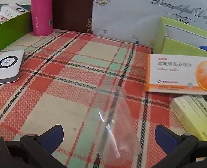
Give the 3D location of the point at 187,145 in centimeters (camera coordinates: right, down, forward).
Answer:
(4.9, 3.6, 7.9)

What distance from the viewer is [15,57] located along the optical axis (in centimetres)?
28.8

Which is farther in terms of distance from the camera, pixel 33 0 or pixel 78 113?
pixel 33 0

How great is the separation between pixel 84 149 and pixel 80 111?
61 mm

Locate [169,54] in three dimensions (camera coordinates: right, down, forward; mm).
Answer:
(118, -53, 266)

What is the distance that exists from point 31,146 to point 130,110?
0.178 meters

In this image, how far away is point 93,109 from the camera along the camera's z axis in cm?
23.3

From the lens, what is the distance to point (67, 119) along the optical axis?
21.4 centimetres

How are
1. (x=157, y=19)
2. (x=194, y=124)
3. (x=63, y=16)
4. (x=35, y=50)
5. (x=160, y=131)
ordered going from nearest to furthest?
(x=160, y=131) < (x=194, y=124) < (x=35, y=50) < (x=157, y=19) < (x=63, y=16)

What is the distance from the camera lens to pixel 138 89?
0.275 meters

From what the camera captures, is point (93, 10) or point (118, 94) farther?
point (93, 10)

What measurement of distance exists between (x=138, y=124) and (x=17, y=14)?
439 mm

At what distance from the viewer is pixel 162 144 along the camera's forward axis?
0.391 feet

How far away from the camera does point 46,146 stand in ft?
0.339

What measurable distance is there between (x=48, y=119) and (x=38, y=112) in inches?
0.76

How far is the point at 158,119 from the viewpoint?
0.750 feet

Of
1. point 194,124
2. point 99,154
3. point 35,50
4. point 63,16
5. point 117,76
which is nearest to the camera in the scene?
point 99,154

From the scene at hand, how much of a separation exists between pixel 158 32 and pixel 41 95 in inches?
12.31

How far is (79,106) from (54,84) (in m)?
0.064

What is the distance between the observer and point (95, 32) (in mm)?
454

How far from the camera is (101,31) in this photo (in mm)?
446

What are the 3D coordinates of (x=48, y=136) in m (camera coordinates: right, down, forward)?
(-0.041, 0.039, 0.109)
